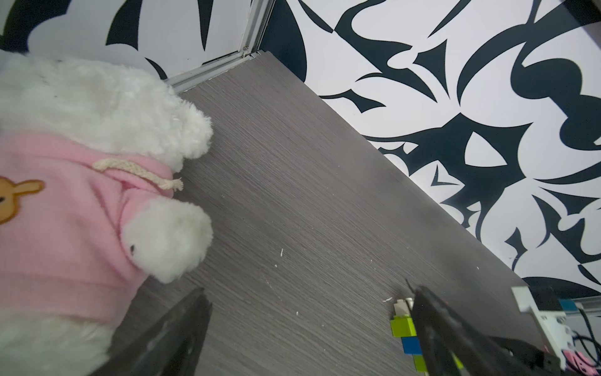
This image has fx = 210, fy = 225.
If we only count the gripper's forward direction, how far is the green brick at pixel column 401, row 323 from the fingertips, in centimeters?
12
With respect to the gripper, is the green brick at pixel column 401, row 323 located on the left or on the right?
right
